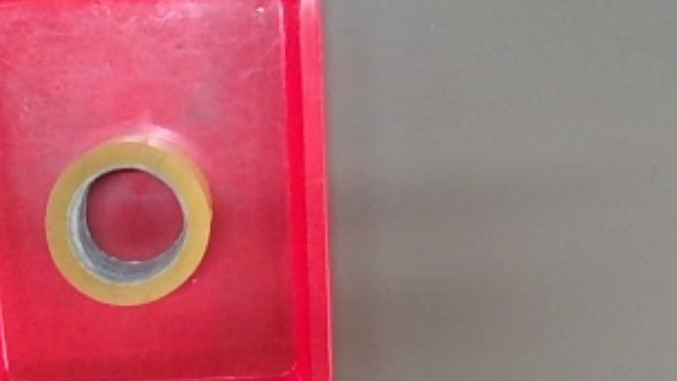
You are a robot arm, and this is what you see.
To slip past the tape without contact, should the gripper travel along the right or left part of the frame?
right
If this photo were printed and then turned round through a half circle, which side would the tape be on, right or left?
right
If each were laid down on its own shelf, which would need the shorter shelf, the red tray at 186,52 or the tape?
the tape
